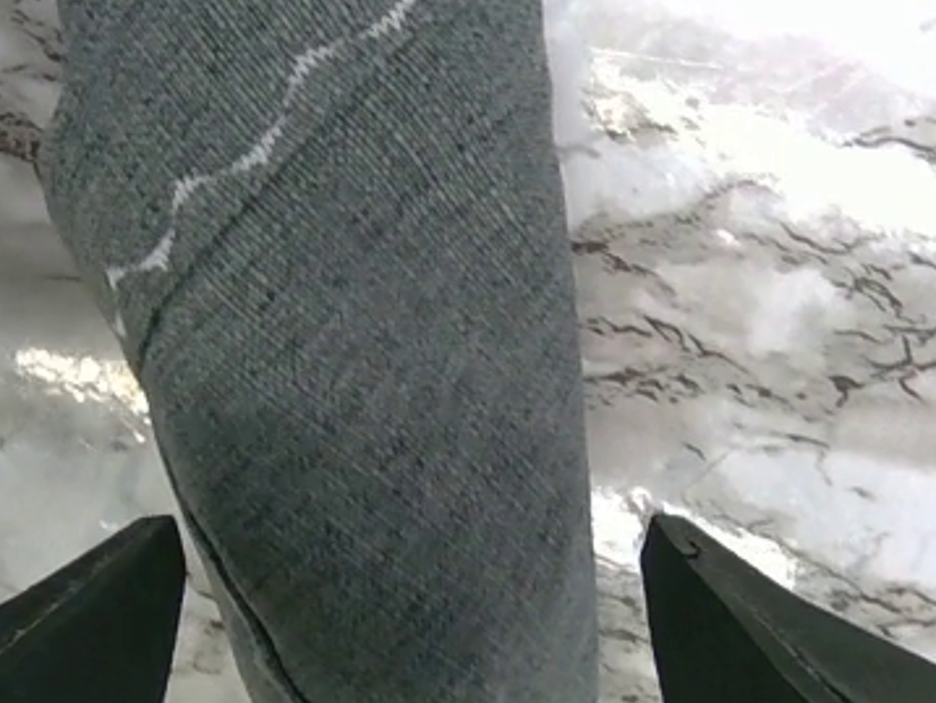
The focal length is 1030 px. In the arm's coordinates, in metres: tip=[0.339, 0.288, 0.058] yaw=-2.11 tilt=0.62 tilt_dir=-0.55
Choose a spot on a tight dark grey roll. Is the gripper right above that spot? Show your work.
Tight dark grey roll: pixel (301, 181)
Where the gripper would land: (409, 543)
Error right in the picture ≈ -0.012 m
Error up in the picture ≈ 0.051 m
Picture right, in the arm's axes = (cos(yaw), sin(yaw)) = (cos(-2.11), sin(-2.11)) = (-0.513, -0.858)
Picture up, in the arm's axes = (-sin(yaw), cos(yaw)) = (0.858, -0.513)
Move = error right × picture right + error up × picture up = -0.012 × (-0.513, -0.858) + 0.051 × (0.858, -0.513) = (0.050, -0.016) m
Goal = tip + move = (0.339, 0.288) + (0.050, -0.016) = (0.389, 0.272) m
Distance to move = √(0.050² + (-0.016)²) = 0.052 m
Lined up (within 0.02 m)? 0.052 ≥ 0.02, so no
